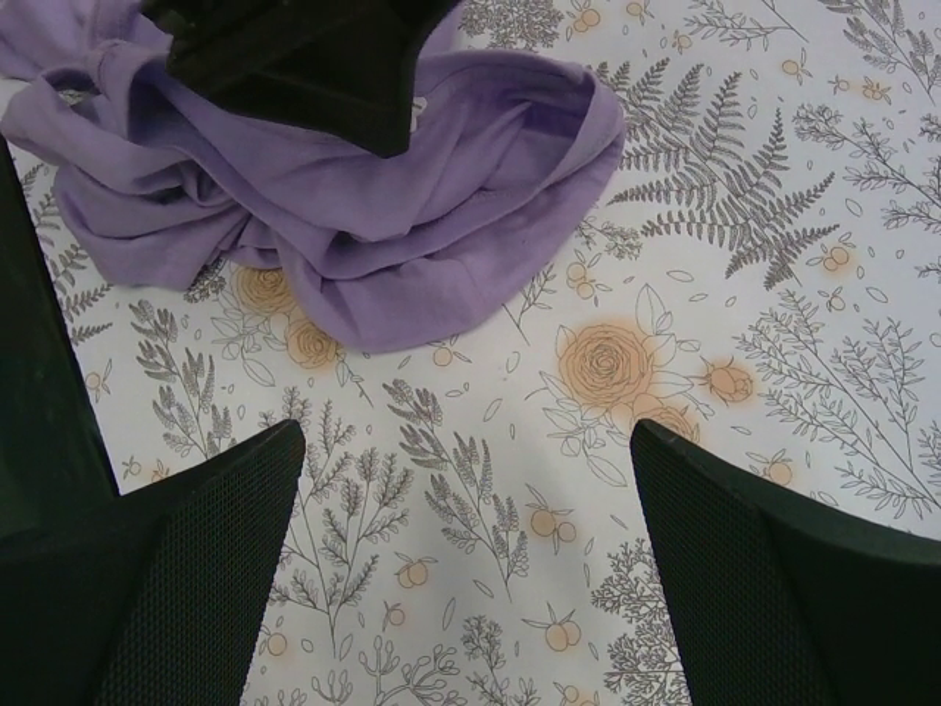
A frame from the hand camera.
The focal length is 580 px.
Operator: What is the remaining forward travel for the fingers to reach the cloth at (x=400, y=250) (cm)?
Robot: Approx. 13 cm.
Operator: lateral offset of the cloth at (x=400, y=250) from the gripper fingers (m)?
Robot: Close to 0.03 m to the left.
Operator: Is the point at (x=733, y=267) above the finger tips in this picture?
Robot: Yes.
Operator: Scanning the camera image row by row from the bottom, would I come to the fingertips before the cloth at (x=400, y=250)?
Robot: Yes.
